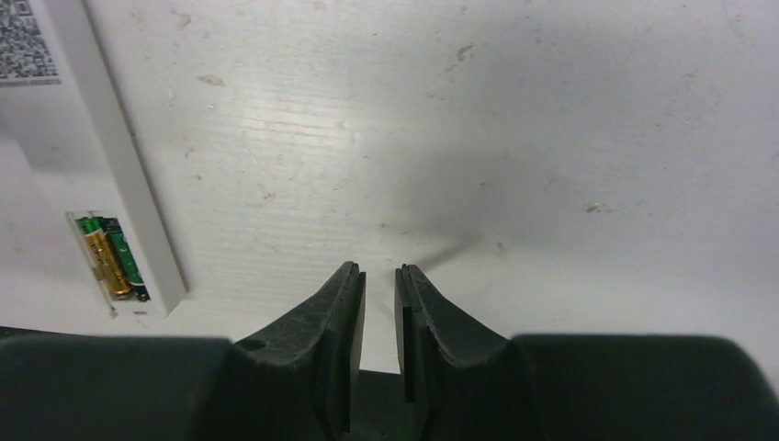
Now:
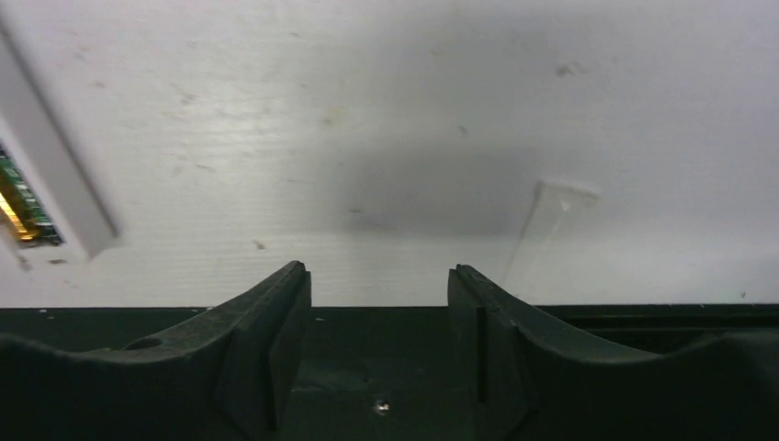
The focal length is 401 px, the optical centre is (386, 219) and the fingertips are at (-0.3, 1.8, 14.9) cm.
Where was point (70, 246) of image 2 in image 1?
[154, 303]
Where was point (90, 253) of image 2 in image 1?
[168, 308]
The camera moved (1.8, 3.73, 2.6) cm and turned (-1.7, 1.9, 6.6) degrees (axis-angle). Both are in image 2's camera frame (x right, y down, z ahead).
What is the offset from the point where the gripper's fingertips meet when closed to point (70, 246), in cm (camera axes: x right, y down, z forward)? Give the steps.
Match in image 1: (154, 303)
Lens distortion: small
With the camera's turn undone = (154, 303) rotated by (1.7, -1.9, -6.6) degrees = (148, 319)
Shift in x = 148 − 70 = 78 px
Pixels from centre = 148 − 386 = -238 px
Depth = (focal length × move right − pixels from centre × move ahead) ÷ shift = (401 × 1.8 − (-238) × 2.6) ÷ 78 = (721.8 − (-618.8)) ÷ 78 = 1340.6 ÷ 78 = 17.2 cm
Right of the camera ≈ -13.8 cm
Down from the camera ≈ 1.2 cm
From the fingertips = (right, down, depth) − fingertips = (-13.8, 1.2, 17.2) − (-0.3, 1.8, 14.9) = (-13.5, -0.6, 2.3) cm
Would closing now pinch that exact spot? no
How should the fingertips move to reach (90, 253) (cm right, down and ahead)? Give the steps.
Match in image 1: (168, 308)
Lens distortion: small
With the camera's turn undone = (168, 308) rotated by (1.7, -1.9, -6.6) degrees = (163, 323)
Shift in x = 163 − 90 = 73 px
Pixels from centre = 163 − 386 = -223 px
Depth = (focal length × move right − pixels from centre × move ahead) ÷ shift = (401 × 1.8 − (-223) × 2.6) ÷ 73 = (721.8 − (-579.8)) ÷ 73 = 1301.6 ÷ 73 = 17.8 cm
Right of the camera ≈ -13.4 cm
Down from the camera ≈ 1.5 cm
From the fingertips = (right, down, depth) − fingertips = (-13.4, 1.5, 17.8) − (-0.3, 1.8, 14.9) = (-13.1, -0.3, 2.9) cm
Would closing now pinch that exact spot? no
